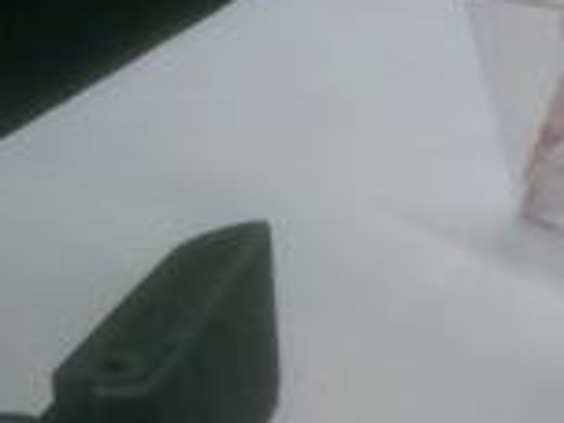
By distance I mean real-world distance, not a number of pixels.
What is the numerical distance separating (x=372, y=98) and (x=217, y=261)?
0.36 m

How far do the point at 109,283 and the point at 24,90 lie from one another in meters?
0.63

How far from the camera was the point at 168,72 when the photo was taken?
0.54 meters

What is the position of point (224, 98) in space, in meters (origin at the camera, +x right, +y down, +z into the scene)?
(-0.031, -0.066, 0.491)

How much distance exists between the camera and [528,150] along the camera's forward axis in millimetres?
288

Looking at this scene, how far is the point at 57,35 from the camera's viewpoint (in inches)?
38.07

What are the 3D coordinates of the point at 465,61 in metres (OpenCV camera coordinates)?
(0.100, -0.082, 0.430)

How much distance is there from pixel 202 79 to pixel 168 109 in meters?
0.03

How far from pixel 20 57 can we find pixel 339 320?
731 millimetres

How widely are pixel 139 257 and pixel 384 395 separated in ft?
0.52

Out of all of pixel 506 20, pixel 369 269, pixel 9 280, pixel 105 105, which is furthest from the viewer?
pixel 105 105

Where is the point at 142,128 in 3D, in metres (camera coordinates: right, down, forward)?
(-0.077, -0.048, 0.497)

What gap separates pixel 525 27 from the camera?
25.1cm

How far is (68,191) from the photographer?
1.524 feet

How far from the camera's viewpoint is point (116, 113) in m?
0.52

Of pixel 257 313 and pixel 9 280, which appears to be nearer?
pixel 257 313

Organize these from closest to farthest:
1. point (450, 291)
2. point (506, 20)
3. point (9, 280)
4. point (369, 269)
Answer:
point (506, 20) < point (450, 291) < point (369, 269) < point (9, 280)

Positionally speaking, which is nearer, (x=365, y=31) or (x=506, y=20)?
(x=506, y=20)

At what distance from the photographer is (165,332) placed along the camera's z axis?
7.5cm

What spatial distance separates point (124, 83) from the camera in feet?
1.82

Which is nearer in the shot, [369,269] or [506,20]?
[506,20]

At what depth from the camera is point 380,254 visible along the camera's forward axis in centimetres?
33.3

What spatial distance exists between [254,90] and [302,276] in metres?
0.18
